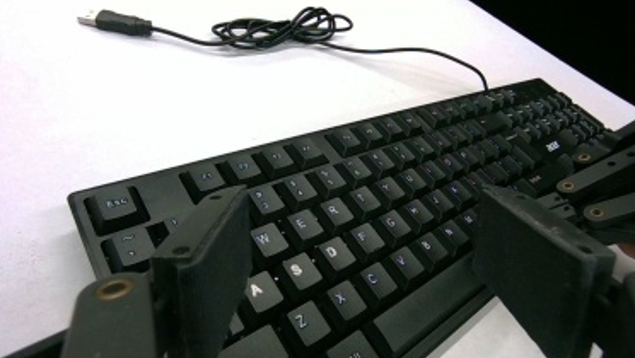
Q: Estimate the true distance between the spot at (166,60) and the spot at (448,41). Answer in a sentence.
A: The distance is about 32.1 cm.
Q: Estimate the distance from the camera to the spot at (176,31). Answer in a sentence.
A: It's about 29.2 cm away.
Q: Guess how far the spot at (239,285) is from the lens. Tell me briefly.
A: 9.3 cm or so.
